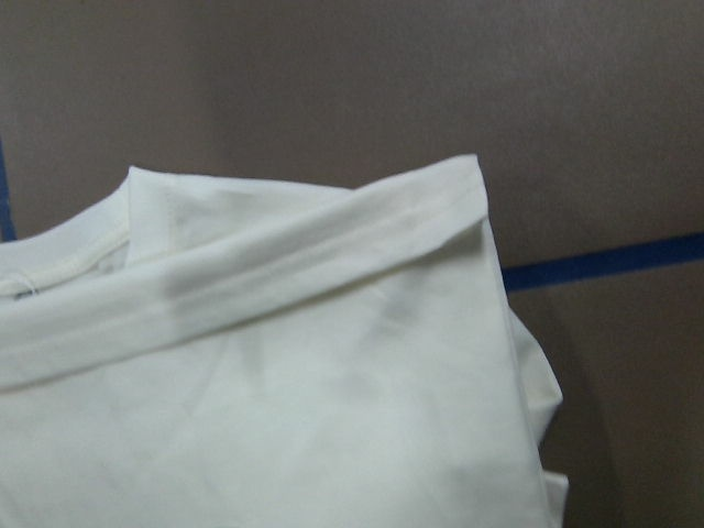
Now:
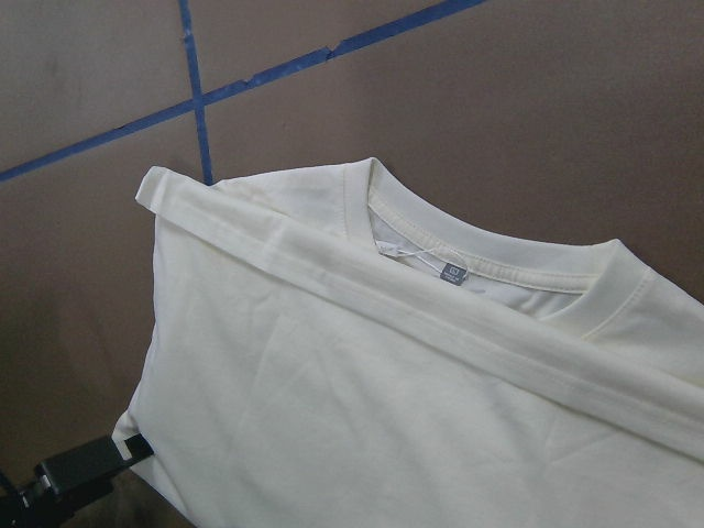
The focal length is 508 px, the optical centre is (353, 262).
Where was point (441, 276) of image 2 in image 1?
out of view
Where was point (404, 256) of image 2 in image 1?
out of view
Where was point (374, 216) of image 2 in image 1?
out of view
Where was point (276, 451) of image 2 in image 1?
out of view
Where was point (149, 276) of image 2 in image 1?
out of view
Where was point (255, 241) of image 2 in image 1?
out of view
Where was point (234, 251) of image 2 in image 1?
out of view
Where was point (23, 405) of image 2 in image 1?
out of view
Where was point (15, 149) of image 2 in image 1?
out of view
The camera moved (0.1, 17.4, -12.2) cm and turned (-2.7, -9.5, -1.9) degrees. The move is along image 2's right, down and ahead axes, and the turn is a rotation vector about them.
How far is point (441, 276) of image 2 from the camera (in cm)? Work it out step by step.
In image 1: out of view, so can't triangulate
Depth ≈ 33.7 cm
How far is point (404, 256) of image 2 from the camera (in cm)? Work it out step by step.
In image 1: out of view, so can't triangulate
Depth ≈ 34.7 cm
